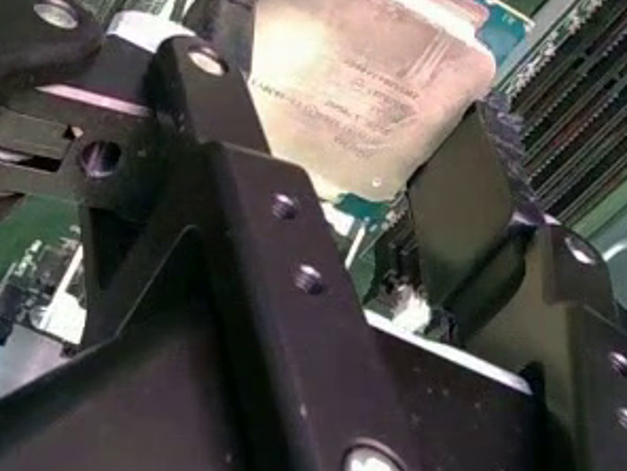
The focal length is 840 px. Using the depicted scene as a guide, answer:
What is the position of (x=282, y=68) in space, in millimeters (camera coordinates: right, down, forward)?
(-5, -28, 141)

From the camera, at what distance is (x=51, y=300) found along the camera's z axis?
0.805ft

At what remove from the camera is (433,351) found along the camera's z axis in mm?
93

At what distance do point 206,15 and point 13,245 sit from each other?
133mm

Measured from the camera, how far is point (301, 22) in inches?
5.34

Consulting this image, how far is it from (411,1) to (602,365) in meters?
0.068

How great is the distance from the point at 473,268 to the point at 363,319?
58 mm

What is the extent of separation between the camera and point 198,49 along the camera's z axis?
0.110m

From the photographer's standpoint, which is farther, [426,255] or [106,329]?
[426,255]

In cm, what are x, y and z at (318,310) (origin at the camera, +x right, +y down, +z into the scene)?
(0.0, 0.7, 7.6)

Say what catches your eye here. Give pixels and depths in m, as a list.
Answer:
- cpu [375, 54]: 0.139 m

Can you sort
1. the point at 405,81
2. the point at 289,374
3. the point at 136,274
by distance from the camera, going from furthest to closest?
the point at 405,81
the point at 136,274
the point at 289,374

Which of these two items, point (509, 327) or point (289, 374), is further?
point (509, 327)

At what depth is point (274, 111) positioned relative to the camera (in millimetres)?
146

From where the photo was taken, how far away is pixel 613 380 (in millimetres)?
94

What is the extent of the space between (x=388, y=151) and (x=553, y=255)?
1.72 inches

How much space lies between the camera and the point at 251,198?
84 mm

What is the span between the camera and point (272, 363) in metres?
0.069
